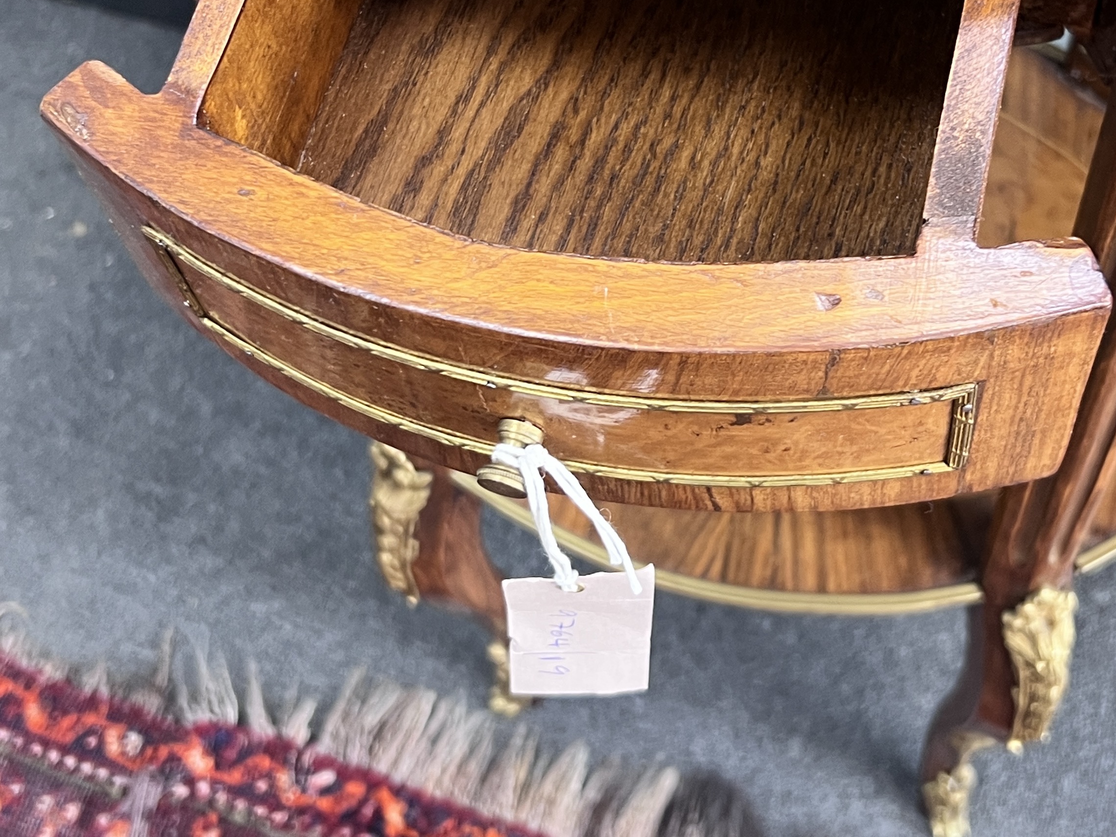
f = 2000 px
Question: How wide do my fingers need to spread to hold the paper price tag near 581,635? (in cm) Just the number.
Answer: 4.2

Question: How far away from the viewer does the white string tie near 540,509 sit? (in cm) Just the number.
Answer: 48.5

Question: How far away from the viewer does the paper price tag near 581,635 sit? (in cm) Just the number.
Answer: 58.8

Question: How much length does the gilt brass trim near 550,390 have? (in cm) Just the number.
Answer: 19.2

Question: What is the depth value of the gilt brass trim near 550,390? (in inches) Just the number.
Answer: 17.9

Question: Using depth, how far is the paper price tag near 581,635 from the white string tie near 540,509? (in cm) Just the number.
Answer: 11.6

